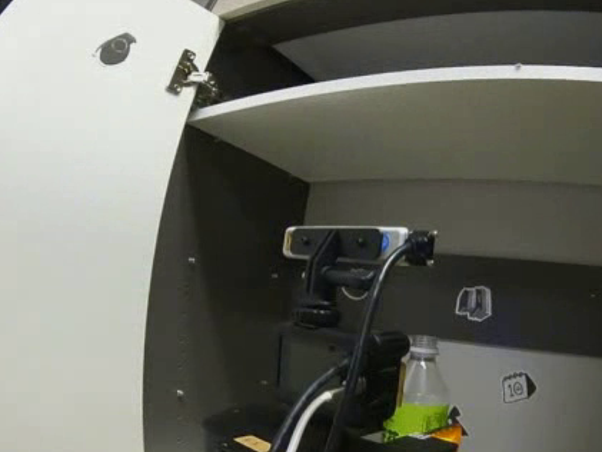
### Compute the depth of pixel (509, 55) in camera coordinates.
A) 107.9 centimetres B) 50.7 centimetres
B)

### What's the depth to pixel (511, 198)?
A) 24.4 centimetres B) 50.8 centimetres
B)

### What's the depth to pixel (49, 236)?
A) 34.7 centimetres B) 10.7 centimetres C) 19.3 centimetres D) 62.4 centimetres
A)

### What is the distance between pixel (568, 286) and pixel (509, 55), measured point to point?
A) 142.7 centimetres B) 34.0 centimetres C) 69.7 centimetres
B)

### Estimate the camera's range to pixel (425, 402).
A) 36.7 centimetres B) 18.7 centimetres
A)

